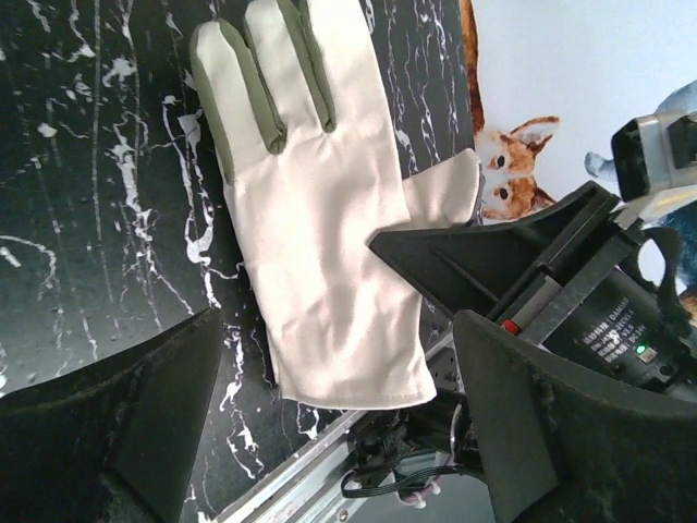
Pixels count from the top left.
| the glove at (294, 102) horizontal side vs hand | left |
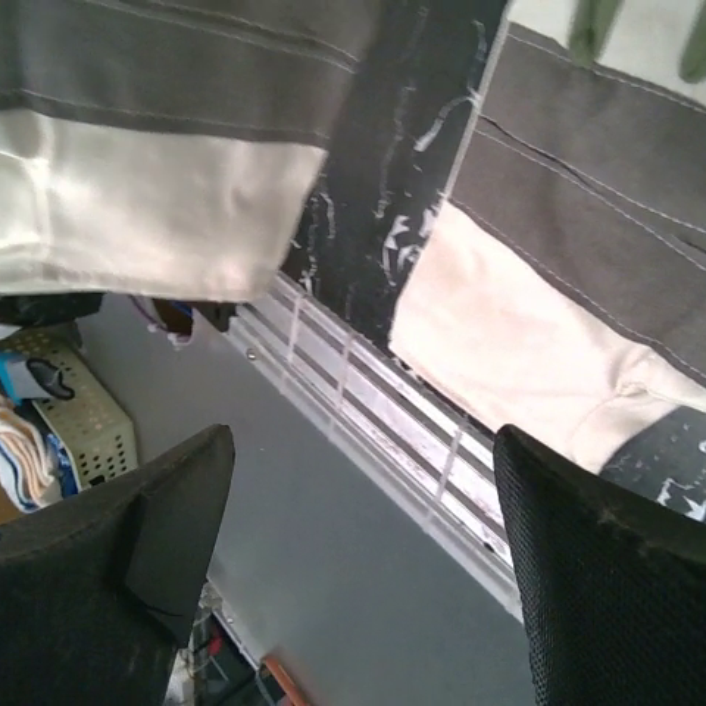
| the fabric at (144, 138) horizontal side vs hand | left |
